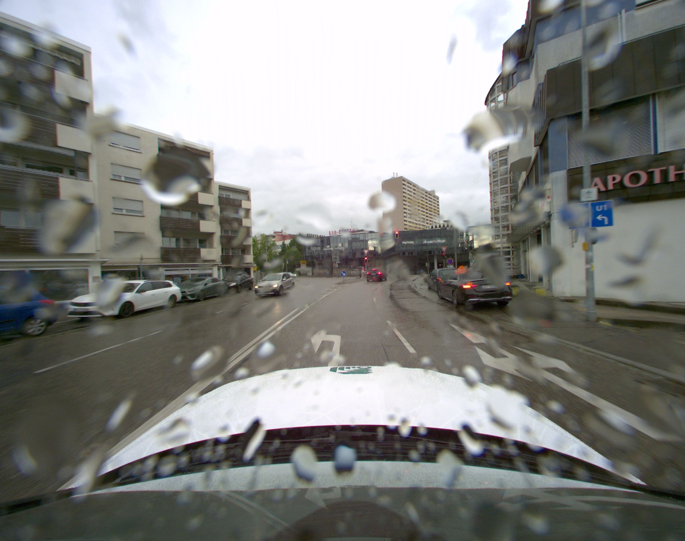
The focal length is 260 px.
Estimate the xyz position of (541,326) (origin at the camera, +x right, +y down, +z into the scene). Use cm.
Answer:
(485, 142, 640)

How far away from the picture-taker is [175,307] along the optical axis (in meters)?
13.0

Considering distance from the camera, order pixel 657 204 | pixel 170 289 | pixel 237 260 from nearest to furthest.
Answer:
pixel 657 204
pixel 170 289
pixel 237 260

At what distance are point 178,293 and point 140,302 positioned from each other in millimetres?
2578

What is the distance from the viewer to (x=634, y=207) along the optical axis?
30.2ft

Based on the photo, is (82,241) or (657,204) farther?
(82,241)

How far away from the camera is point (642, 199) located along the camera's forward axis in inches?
356

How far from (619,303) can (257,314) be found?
12666 millimetres

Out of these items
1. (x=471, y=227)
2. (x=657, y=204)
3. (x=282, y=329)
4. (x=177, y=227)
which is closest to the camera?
(x=282, y=329)

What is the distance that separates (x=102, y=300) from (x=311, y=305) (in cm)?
787

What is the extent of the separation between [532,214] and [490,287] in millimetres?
2715

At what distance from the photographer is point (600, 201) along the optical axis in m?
6.27

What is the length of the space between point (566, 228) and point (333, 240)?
20633mm

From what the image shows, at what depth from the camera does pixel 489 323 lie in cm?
688

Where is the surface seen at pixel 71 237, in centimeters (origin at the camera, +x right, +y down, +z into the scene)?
(-1465, -167, 1362)

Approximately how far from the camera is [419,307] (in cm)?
974

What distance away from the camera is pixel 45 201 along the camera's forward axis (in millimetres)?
13813

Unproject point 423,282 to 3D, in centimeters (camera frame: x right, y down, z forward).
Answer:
(703, 124, 2373)

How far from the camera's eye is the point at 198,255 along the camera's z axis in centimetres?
2647

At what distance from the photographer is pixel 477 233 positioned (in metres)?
68.3

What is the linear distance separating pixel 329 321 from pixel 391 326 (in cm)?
180

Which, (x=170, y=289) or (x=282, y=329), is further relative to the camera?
(x=170, y=289)

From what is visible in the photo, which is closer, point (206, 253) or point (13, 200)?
point (13, 200)
